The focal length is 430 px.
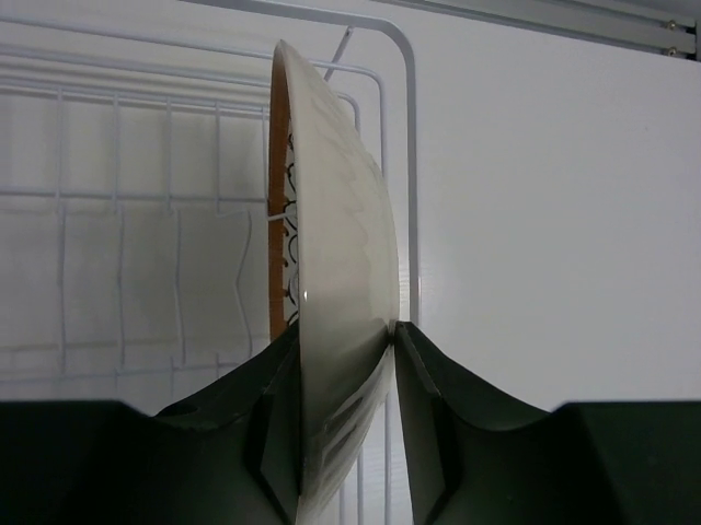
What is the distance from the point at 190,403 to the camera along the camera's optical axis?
0.078 m

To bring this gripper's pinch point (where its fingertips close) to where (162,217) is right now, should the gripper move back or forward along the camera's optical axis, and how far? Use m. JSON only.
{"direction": "forward", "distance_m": 0.141}

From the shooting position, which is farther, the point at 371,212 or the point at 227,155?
the point at 227,155

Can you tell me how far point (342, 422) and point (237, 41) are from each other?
0.290m

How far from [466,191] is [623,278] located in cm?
19.6

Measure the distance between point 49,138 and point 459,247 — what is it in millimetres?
303

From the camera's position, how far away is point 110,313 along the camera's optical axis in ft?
0.917

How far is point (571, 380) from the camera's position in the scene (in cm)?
40.1

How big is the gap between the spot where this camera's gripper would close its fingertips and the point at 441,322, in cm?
22.3

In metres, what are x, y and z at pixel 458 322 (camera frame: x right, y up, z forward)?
(0.084, -0.046, 0.363)

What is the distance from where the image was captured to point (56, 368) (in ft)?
0.885

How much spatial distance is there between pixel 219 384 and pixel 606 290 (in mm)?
425

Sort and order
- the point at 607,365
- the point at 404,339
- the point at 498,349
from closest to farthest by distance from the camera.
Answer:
the point at 404,339 → the point at 498,349 → the point at 607,365

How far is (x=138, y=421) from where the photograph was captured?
0.129 feet

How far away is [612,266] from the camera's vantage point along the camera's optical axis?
42.0 centimetres

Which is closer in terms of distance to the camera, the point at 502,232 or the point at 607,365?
the point at 502,232

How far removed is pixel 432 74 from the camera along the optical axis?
1.182ft

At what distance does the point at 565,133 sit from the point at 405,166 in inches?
6.80

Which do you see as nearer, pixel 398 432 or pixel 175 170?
pixel 175 170

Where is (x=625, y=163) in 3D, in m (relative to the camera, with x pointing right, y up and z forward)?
(0.269, 0.105, 0.428)

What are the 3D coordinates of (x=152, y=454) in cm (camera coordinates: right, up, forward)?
(-2.0, -1.8, 4.2)

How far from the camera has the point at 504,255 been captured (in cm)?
37.9

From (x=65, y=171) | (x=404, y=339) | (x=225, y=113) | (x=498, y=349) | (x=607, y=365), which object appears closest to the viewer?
(x=404, y=339)

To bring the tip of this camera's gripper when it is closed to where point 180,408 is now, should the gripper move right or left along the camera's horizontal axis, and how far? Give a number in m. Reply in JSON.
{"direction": "left", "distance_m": 0.028}

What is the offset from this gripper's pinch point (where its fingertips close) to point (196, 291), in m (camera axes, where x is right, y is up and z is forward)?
(-0.109, 0.005, 0.148)

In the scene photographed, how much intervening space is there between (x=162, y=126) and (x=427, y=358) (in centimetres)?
26.7

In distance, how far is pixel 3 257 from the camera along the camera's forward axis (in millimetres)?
261
